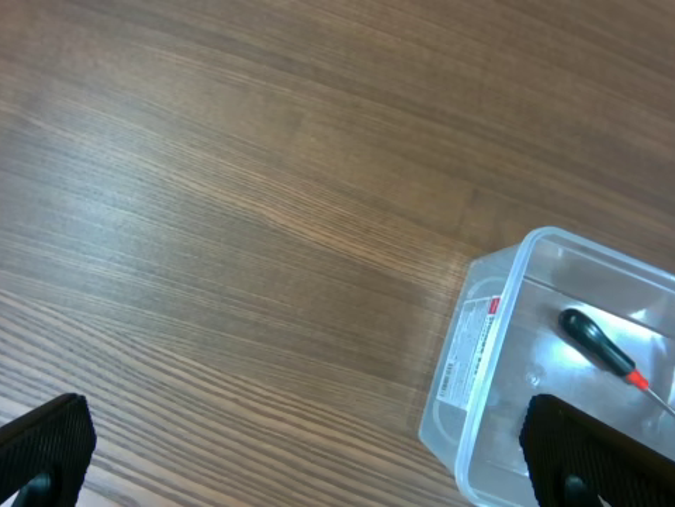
Lateral offset direction of the black-and-red screwdriver seen at (578,324) relative to the TCP: left or right?
right
Camera distance of the black-and-red screwdriver seen at (578,324), in m?
0.383 m
